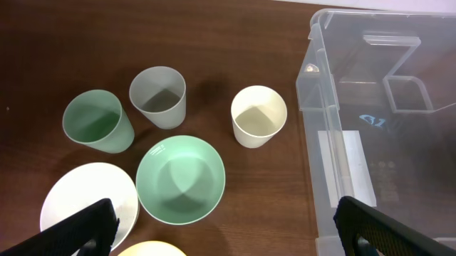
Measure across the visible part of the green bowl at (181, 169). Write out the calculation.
Real size ≈ 12.0 cm
Opposite edges: (136, 180), (224, 180)
Size in the image = 224 − 136 = 88 px
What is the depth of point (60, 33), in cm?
46.3
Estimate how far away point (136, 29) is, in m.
0.473
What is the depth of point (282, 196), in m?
0.353
